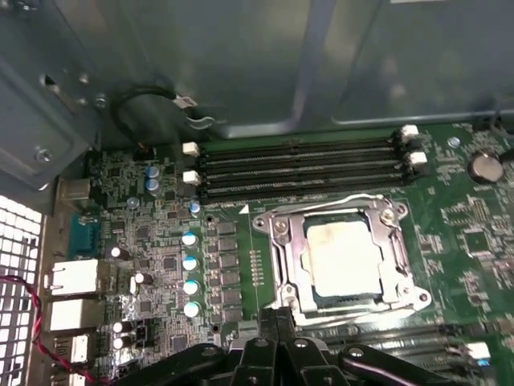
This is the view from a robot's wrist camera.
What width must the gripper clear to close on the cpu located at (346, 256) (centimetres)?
4.9
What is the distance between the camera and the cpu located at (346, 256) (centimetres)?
19.4
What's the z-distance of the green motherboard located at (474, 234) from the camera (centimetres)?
20.8
